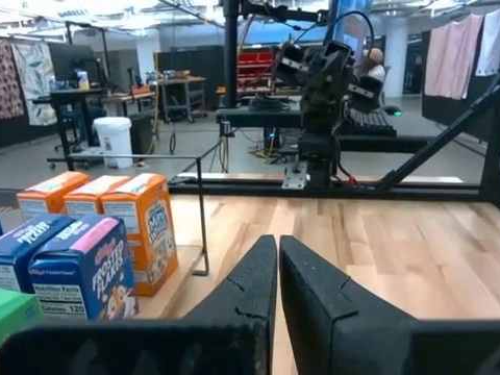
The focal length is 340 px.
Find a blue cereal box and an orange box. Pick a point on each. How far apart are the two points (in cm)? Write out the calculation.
Blue cereal box: at (80, 270), depth: about 23.4 cm
Orange box: at (39, 198), depth: about 36.3 cm
Difference across the image: about 11.9 cm
Depth difference = 36.3 - 23.4 = 12.9 cm
Total distance = sqrt(difference across the image^2 + depth difference^2) = sqrt(11.9^2 + 12.9^2) = 17.6 cm
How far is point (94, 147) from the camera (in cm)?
442.4
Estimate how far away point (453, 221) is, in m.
0.64
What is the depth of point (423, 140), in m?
1.06
